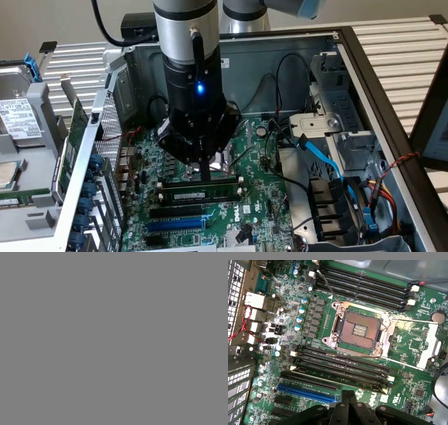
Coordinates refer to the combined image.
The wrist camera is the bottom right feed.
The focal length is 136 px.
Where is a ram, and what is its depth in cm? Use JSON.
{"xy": [341, 377], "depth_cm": 20.4}
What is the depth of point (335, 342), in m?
0.206
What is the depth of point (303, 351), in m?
0.210
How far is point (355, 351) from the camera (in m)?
0.211
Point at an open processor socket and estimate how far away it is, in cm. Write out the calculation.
Position in the image: (360, 330)
Edges: (333, 323), (387, 338)
Span in the image = sqrt((387 - 333)**2 + (338 - 323)**2) = 56 px
Real span ~ 8.4 cm
Depth = focal length * real span / span in the image = 136 * 8.4 / 56 = 20.4 cm
